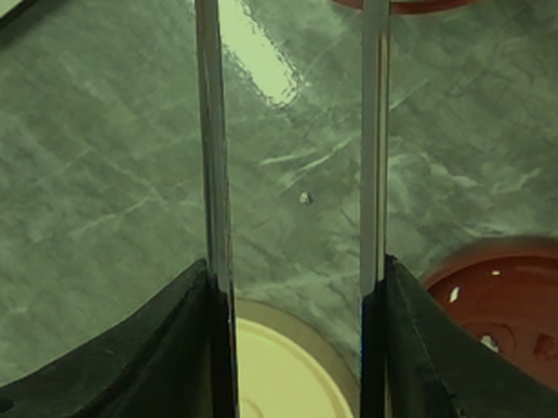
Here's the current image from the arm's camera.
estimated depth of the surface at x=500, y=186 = 27 centimetres.
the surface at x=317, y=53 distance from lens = 28 centimetres.
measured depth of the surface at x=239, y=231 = 31 centimetres.
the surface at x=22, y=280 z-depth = 36 centimetres.
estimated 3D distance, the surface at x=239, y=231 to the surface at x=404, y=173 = 8 centimetres.
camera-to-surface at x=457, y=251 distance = 28 centimetres.
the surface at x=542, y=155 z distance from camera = 26 centimetres.
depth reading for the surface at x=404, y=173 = 28 centimetres.
